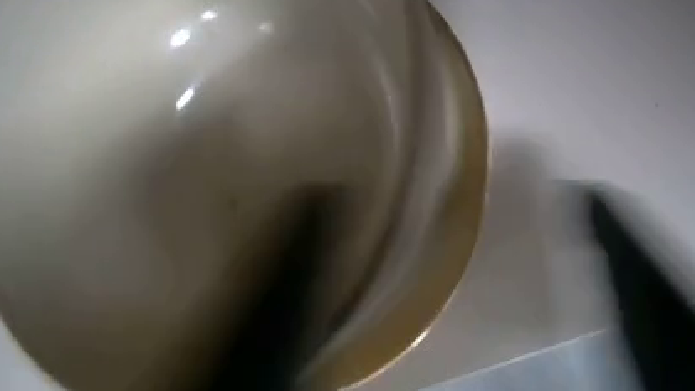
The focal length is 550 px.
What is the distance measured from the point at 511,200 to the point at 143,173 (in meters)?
0.117

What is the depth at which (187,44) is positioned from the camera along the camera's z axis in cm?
15.8

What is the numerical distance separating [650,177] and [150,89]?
0.158 m

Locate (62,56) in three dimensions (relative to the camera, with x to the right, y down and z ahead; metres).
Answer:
(-0.073, -0.036, 0.152)

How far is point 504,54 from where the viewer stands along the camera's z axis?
192mm

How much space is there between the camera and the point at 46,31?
14.9 cm

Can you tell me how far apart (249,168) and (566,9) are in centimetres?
12.3

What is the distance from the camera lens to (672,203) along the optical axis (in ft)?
0.552

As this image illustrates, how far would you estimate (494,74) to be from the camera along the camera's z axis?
0.193 m

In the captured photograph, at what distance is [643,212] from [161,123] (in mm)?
152

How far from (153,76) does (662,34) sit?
0.530 feet

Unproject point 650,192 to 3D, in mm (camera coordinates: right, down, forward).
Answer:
(101, -1, 171)

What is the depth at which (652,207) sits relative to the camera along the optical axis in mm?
170

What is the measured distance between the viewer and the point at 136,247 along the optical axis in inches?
6.48

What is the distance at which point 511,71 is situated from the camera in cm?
19.1

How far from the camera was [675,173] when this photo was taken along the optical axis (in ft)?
0.555

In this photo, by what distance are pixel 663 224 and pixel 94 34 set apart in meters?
0.177

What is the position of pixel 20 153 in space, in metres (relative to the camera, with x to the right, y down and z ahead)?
(-0.084, -0.011, 0.153)
